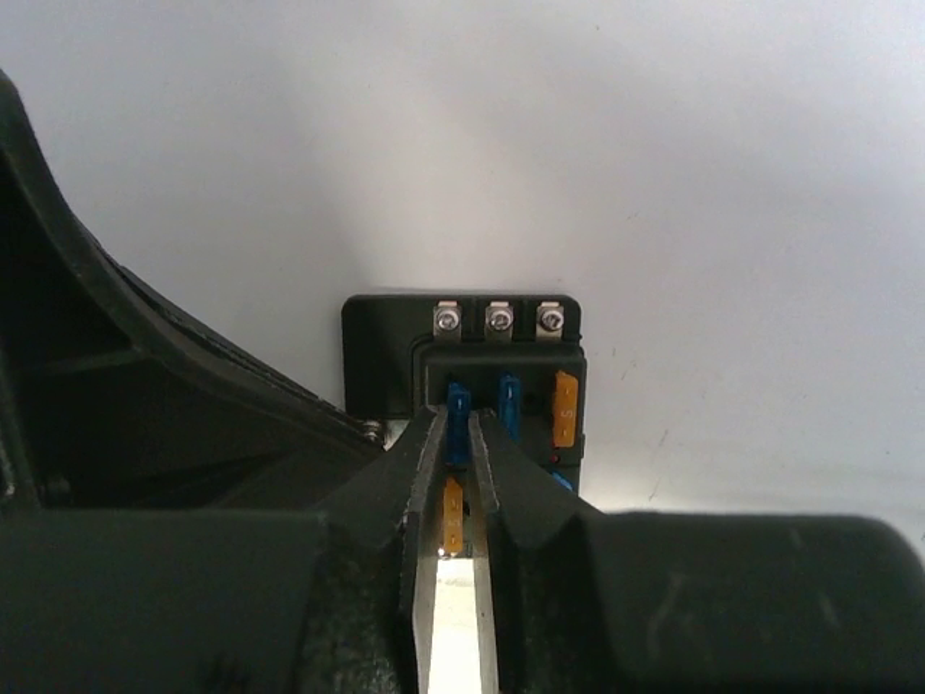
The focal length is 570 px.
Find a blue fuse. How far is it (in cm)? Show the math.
Pixel: (457, 398)
Opposite edges: (457, 464), (459, 383)
Span in the image = sqrt((459 - 457)^2 + (464 - 383)^2) = 81 px
Physical span ≈ 2.2 cm
Depth = focal length * physical span / span in the image = 570 * 2.2 / 81 = 15.5 cm
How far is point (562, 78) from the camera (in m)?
0.160
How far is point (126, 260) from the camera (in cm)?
16.0
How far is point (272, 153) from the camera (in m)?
0.156
